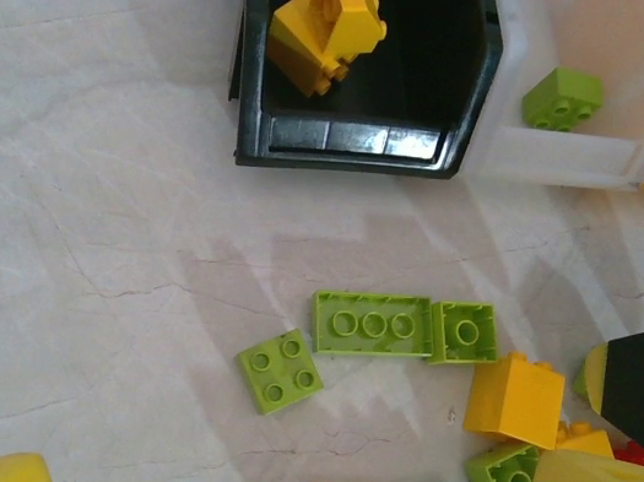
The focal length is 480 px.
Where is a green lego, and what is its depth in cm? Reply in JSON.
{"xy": [563, 99], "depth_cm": 28.6}
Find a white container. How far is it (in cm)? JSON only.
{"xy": [571, 152], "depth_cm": 26.4}
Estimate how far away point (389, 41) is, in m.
0.304
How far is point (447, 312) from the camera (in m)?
0.254
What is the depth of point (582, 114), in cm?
29.6
